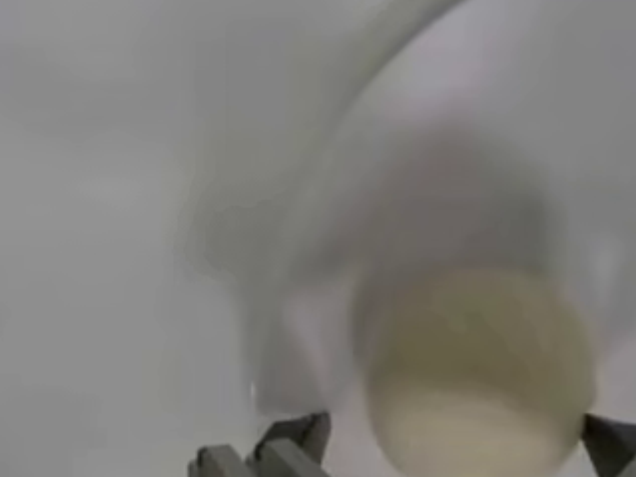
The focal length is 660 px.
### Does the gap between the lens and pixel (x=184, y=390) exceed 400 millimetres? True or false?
False

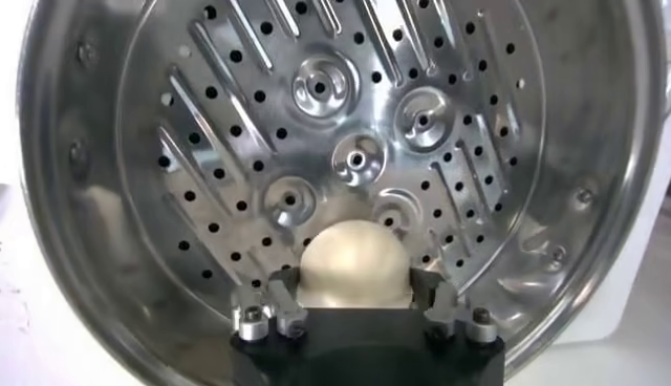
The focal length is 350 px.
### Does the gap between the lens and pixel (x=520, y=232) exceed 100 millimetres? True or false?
True

